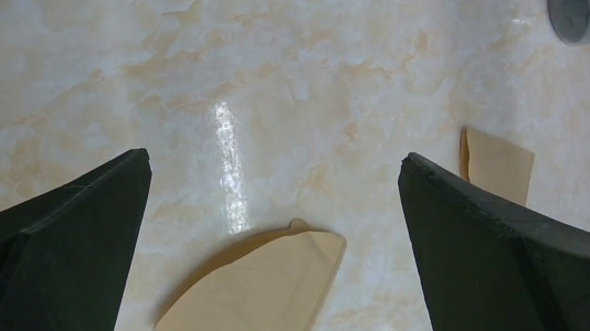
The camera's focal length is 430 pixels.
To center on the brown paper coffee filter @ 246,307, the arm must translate left.
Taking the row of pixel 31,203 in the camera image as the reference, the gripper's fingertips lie above it.
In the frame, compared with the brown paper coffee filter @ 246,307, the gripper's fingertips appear higher.
